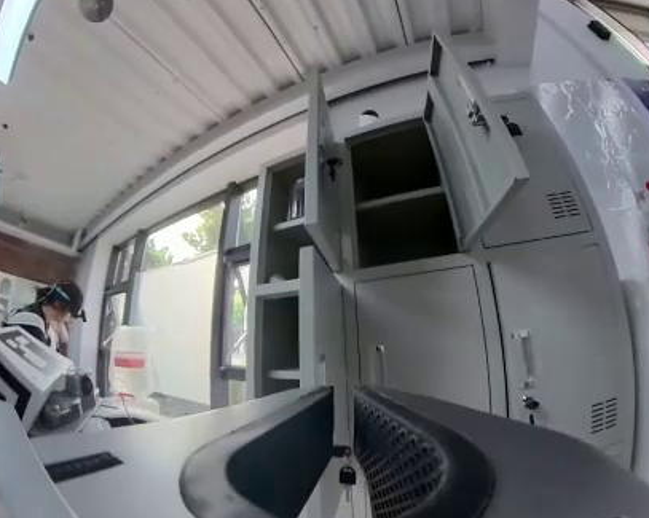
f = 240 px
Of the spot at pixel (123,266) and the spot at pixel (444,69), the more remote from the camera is the spot at pixel (123,266).
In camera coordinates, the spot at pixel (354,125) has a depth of 1331 millimeters.
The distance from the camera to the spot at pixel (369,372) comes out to 470 millimeters.
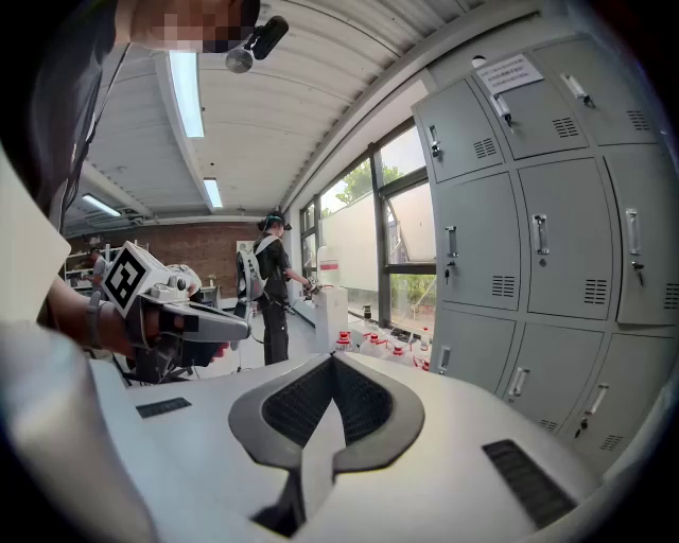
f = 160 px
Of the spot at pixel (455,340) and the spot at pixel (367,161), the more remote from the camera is the spot at pixel (367,161).
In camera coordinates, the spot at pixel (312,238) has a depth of 3501 millimeters.
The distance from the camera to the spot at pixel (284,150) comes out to 1983 millimeters.
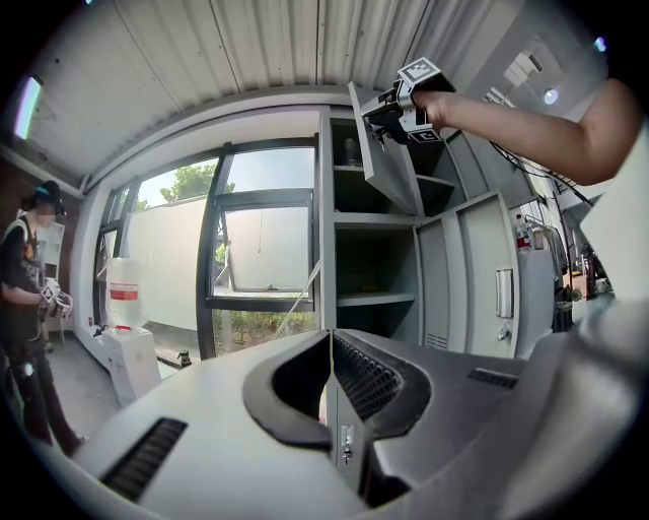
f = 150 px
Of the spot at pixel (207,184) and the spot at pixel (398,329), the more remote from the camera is the spot at pixel (207,184).
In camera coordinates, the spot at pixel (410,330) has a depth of 435 millimeters.
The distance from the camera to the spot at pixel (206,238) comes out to 1059 millimeters.
